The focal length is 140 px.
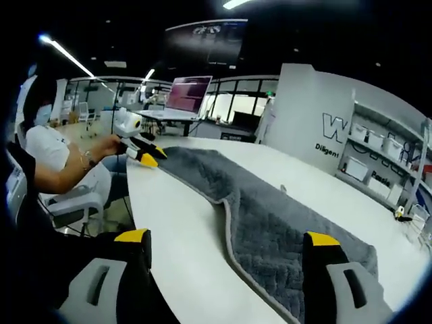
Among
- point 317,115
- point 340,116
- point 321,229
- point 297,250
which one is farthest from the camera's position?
point 317,115

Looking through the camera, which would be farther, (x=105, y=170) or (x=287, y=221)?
(x=105, y=170)

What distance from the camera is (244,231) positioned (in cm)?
20.7

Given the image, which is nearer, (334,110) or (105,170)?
(105,170)

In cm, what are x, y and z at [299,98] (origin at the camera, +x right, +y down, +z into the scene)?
(151.7, -142.5, 237.2)

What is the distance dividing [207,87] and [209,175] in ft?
1.744

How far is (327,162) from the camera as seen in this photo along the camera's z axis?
7.133 feet

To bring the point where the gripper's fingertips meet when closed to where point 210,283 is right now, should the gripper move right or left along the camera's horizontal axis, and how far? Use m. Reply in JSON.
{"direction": "left", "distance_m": 0.027}

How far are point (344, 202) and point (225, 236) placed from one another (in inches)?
21.26

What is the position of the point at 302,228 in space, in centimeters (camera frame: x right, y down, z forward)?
(15.3, 11.9, 23.5)

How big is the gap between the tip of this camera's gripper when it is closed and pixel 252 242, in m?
0.086

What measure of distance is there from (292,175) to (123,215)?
1.296 m

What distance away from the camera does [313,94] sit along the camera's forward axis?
7.131 ft

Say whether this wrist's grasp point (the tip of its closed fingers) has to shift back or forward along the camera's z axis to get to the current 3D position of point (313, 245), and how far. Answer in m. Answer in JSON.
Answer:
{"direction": "back", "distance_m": 0.056}

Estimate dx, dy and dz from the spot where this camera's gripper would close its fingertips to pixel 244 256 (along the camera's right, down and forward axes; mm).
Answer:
(15, 61, 33)

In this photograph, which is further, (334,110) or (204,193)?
(334,110)

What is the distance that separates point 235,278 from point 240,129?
286.0 centimetres

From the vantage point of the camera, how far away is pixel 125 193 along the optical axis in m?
0.713

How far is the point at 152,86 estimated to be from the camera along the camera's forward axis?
4570mm

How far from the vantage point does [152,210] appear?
0.685 ft

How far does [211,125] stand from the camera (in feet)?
8.344

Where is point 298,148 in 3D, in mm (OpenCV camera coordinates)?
(1474, -401, 2567)

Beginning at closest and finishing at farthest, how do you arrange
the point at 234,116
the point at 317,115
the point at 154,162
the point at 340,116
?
the point at 154,162 < the point at 340,116 < the point at 317,115 < the point at 234,116

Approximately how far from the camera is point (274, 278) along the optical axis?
0.421 feet

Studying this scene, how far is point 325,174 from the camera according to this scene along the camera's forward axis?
0.831 m

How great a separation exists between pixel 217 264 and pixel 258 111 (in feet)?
14.009

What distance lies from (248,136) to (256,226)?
2778 mm
